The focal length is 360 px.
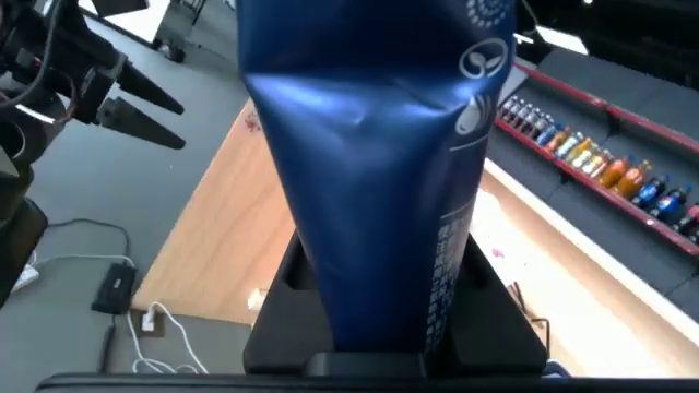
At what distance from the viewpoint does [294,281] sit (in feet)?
0.28

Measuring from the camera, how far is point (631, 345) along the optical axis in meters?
0.53

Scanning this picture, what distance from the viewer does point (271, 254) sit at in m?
1.35
